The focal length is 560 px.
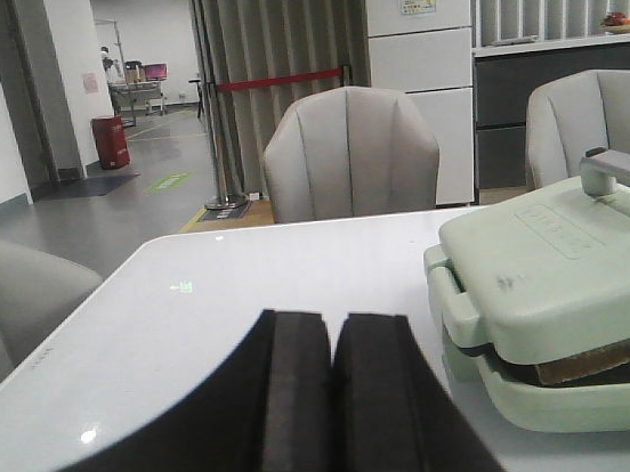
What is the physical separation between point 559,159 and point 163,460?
1.353 metres

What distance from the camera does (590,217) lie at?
427 mm

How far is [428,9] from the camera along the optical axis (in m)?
2.966

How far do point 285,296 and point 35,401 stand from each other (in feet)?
0.895

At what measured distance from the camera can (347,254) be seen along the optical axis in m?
0.780

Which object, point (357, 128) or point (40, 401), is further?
point (357, 128)

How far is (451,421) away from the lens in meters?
0.082

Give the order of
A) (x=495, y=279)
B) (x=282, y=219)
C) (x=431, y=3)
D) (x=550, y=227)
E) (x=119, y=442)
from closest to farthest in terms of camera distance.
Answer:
(x=119, y=442) < (x=495, y=279) < (x=550, y=227) < (x=282, y=219) < (x=431, y=3)

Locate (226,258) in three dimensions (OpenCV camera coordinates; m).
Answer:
(-0.128, 0.032, 0.819)

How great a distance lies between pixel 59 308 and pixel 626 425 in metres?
0.656

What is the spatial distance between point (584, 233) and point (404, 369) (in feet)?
1.191

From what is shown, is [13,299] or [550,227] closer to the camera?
[550,227]

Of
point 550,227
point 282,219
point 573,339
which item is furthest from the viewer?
point 282,219

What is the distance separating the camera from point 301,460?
7.5cm

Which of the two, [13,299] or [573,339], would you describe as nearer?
[573,339]

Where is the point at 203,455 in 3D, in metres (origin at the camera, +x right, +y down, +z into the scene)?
(-0.014, 0.027, 0.070)

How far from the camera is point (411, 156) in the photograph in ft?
4.937

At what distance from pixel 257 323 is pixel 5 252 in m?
0.726

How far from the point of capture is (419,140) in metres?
1.485

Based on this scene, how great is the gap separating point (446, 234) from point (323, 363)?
44.4cm

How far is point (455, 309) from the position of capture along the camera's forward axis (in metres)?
0.395

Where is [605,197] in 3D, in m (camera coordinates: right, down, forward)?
(0.237, -0.031, 0.450)

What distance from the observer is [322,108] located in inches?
62.96
